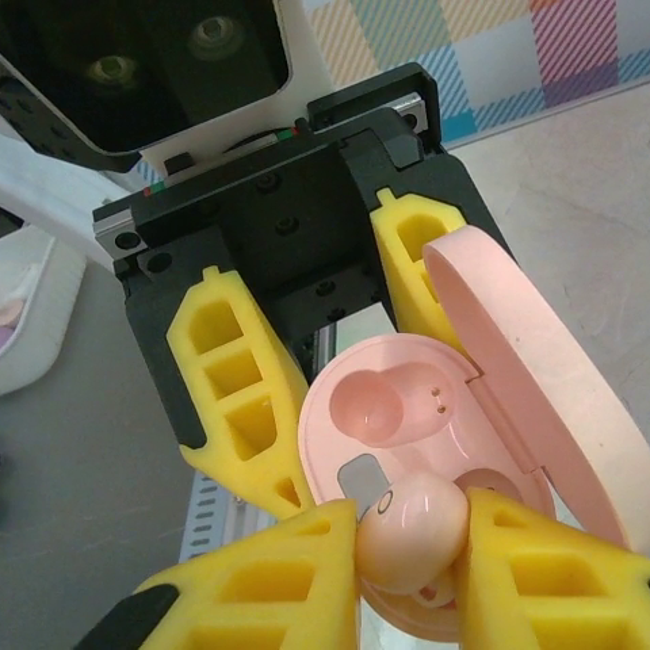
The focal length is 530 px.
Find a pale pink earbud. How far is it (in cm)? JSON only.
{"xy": [412, 535], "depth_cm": 7.7}
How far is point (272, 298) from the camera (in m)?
0.155
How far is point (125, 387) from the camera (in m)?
0.570
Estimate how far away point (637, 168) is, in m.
0.490
